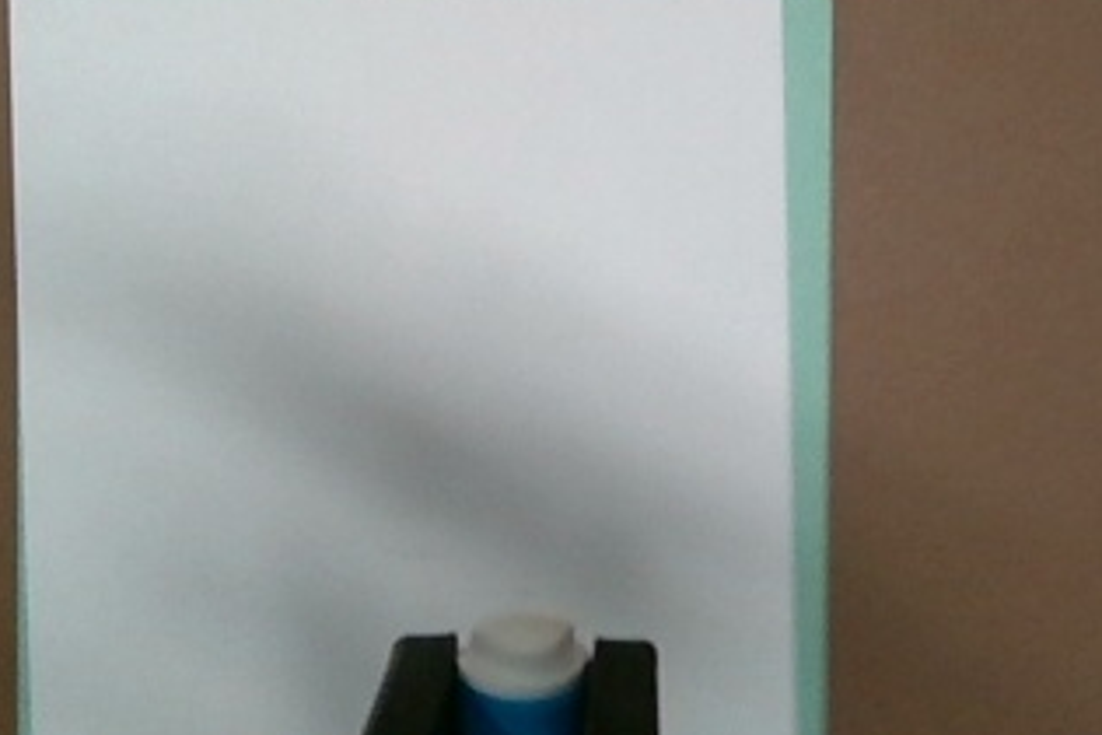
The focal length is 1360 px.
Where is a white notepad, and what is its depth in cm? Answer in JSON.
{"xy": [428, 271], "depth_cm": 37.2}
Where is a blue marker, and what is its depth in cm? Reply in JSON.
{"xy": [523, 663], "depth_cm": 15.0}
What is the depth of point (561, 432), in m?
0.375
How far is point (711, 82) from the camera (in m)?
0.376
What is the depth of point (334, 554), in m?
0.372
